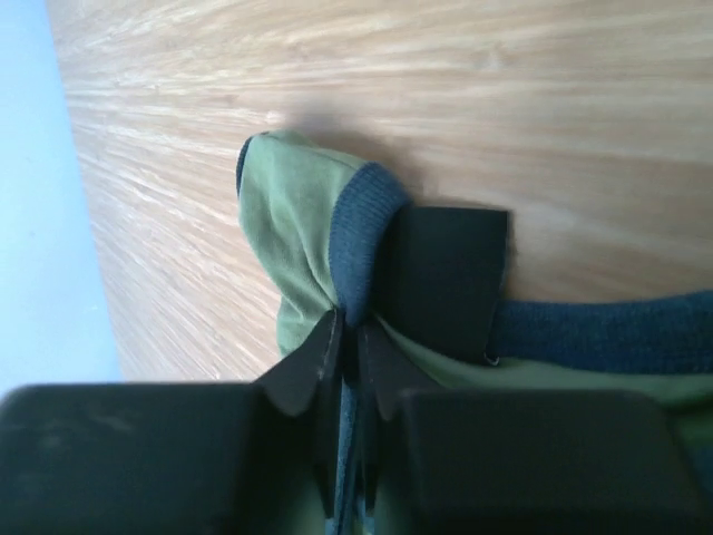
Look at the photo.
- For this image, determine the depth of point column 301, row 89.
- 5.9 in
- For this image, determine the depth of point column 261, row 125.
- 6.9 in
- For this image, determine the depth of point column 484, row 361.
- 4.3 in
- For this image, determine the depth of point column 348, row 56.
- 5.1 in
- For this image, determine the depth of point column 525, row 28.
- 3.5 in
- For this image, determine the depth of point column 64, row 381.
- 23.1 in
